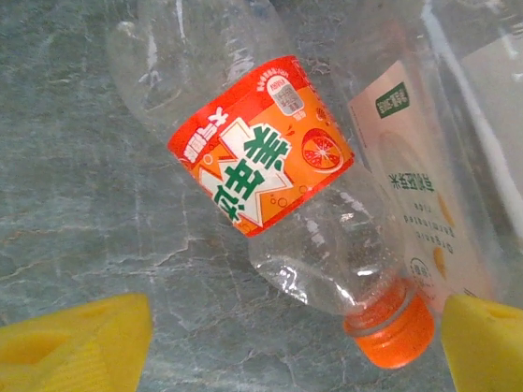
A tight bounding box around the pale label seen at [413, 178] must grow to also include the orange label seen at [259, 145]. Which side edge has to be pushed outward, the left or right one?
Left.
If I put my fingers on the left side of the pale label seen at [413, 178], from the camera's view, are they between the pale label seen at [413, 178] and the orange label seen at [259, 145]?
Yes.
